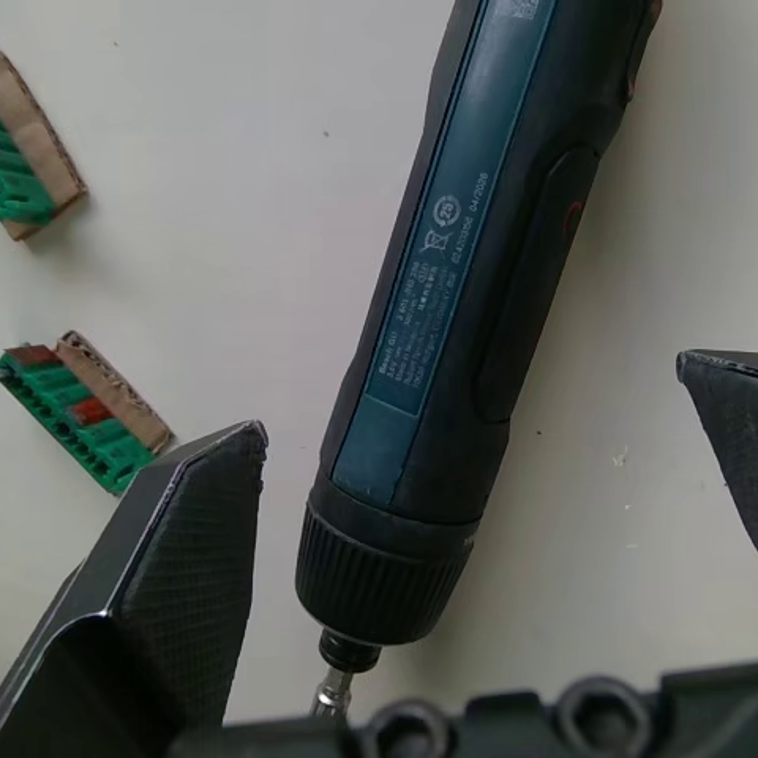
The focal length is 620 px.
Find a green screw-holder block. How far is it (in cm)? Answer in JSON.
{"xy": [7, 188], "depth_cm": 14.4}
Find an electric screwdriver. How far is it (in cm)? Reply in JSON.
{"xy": [534, 78], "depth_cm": 10.2}
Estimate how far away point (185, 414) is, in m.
0.158
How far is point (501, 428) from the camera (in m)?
0.117
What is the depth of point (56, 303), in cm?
15.9
